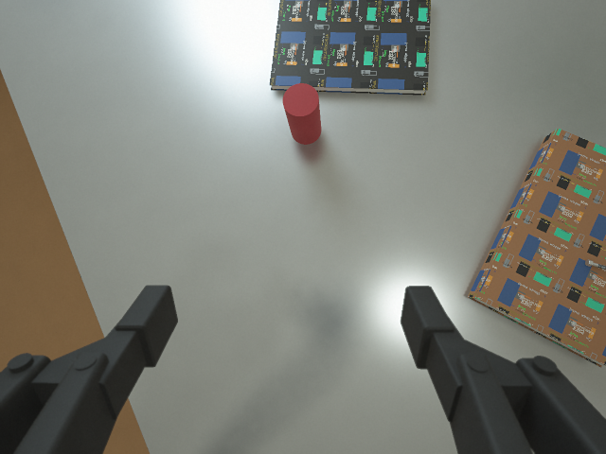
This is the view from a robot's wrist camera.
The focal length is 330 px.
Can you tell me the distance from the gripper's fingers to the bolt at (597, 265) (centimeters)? Around 40.4 cm, I'd say.
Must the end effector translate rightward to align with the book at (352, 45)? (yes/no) yes
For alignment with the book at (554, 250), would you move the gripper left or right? Confirmed: right.
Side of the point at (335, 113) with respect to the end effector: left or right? Right, I think.
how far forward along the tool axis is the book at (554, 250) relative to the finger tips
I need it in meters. The book at (554, 250) is 0.236 m ahead.
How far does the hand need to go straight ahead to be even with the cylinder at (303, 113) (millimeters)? 305 mm from the fingertips.
